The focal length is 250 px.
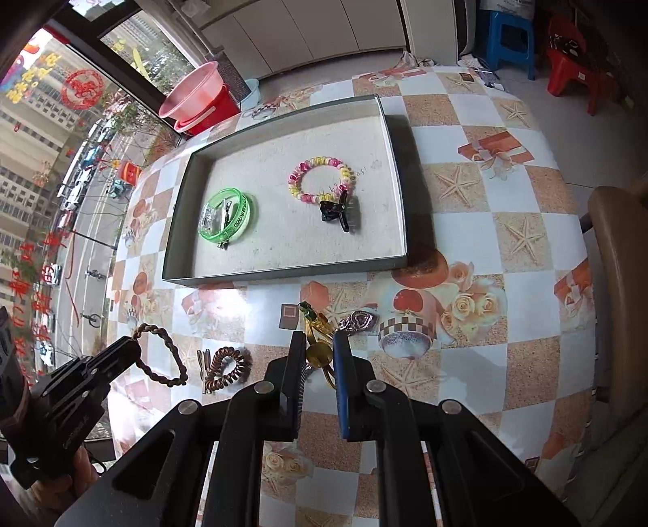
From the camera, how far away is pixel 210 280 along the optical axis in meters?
0.267

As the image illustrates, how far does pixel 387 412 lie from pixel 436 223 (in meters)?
0.202

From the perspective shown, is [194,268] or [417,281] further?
[194,268]

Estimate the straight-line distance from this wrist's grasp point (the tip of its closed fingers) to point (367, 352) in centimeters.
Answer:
9.9

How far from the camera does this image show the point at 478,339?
0.180 metres

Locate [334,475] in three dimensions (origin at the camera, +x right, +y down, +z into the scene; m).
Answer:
(0.017, 0.198, 0.190)

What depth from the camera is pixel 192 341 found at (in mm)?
284

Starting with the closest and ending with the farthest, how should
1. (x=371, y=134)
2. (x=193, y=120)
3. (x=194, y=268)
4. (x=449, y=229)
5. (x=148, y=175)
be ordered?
(x=449, y=229) → (x=371, y=134) → (x=194, y=268) → (x=148, y=175) → (x=193, y=120)

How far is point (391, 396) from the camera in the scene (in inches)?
2.71

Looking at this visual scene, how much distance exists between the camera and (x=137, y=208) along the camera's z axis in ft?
1.365

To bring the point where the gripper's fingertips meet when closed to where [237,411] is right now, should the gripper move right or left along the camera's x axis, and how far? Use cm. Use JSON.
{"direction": "left", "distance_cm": 2.4}

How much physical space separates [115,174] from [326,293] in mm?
1211

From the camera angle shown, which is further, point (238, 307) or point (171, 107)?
point (171, 107)

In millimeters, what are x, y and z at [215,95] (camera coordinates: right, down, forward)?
(-484, -862, 876)

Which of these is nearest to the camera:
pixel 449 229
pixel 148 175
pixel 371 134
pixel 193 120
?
pixel 449 229

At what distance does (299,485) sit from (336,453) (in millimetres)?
65

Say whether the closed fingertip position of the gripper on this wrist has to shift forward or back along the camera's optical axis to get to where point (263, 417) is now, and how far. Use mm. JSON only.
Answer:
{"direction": "back", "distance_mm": 63}

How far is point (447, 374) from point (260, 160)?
333 millimetres

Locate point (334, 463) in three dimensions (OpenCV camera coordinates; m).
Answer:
(0.017, 0.183, 0.194)

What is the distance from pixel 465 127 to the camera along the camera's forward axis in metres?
0.223

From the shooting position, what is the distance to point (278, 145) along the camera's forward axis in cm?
30.3

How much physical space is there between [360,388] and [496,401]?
0.602 ft

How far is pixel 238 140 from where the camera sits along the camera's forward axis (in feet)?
1.022

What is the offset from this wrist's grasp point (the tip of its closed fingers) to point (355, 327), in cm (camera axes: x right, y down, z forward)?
(3.3, 0.8, 8.7)

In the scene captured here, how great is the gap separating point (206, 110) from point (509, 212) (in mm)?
1228

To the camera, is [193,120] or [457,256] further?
[193,120]

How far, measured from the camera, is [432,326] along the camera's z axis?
0.198 metres
